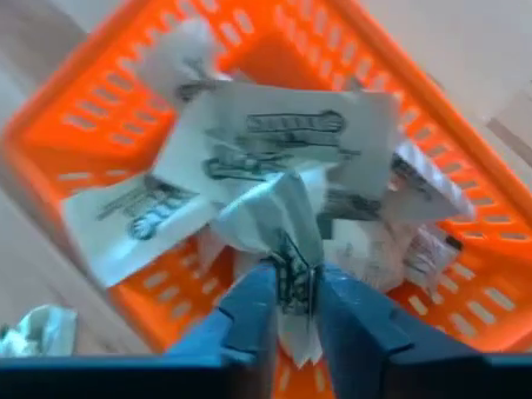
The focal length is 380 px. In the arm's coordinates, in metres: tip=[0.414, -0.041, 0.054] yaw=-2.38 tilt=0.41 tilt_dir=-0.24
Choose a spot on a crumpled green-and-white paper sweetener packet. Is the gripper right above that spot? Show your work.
Crumpled green-and-white paper sweetener packet: at (286, 235)
Going straight down, the gripper lands at: (304, 266)
Gap right in the image ≈ -0.006 m
Gap up in the image ≈ 0.010 m
Image right, in the arm's axes = (cos(yaw), sin(yaw)) = (cos(-2.38), sin(-2.38)) = (-0.724, -0.690)
Image up, in the arm's axes = (-sin(yaw), cos(yaw)) = (0.690, -0.724)
Move = gap right × image right + gap up × image up = -0.006 × (-0.724, -0.690) + 0.010 × (0.690, -0.724) = (0.011, -0.003) m
New position = tip + move = (0.414, -0.041) + (0.011, -0.003) = (0.425, -0.044) m
Length of the move = √(0.011² + (-0.003)²) = 0.011 m
Lined up (within 0.02 m)? 0.011 < 0.02, so yes
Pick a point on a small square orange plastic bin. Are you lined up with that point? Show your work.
Small square orange plastic bin: at (58, 113)
Going straight down, the gripper lands at: (304, 266)
Gap right in the image ≈ -0.083 m
Gap up in the image ≈ 0.052 m
Image right, in the arm's axes = (cos(yaw), sin(yaw)) = (cos(-2.38), sin(-2.38)) = (-0.724, -0.690)
Image up, in the arm's axes = (-sin(yaw), cos(yaw)) = (0.690, -0.724)
Move = gap right × image right + gap up × image up = -0.083 × (-0.724, -0.690) + 0.052 × (0.690, -0.724) = (0.096, 0.020) m
New position = tip + move = (0.414, -0.041) + (0.096, 0.020) = (0.510, -0.021) m
Length of the move = √(0.096² + 0.020²) = 0.098 m
Lined up (within 0.02 m)? 0.098 ≥ 0.02, so no
